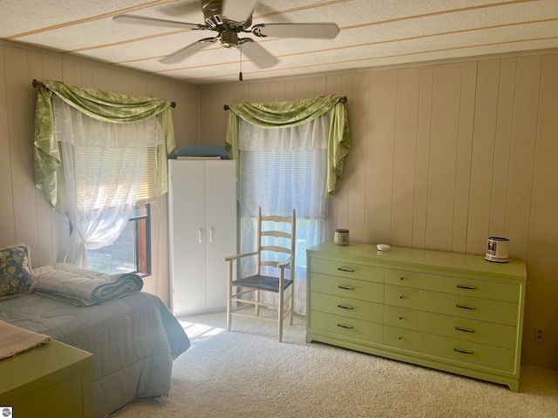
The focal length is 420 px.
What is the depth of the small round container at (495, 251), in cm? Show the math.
Edge pixels: (496, 236), (496, 262)
Real size ≈ 19.1 cm
Size in pixels = 262 − 236 = 26 px
Distance = focal length × real size ÷ size in pixels = 420 × 19.1 ÷ 26 = 308.5 cm
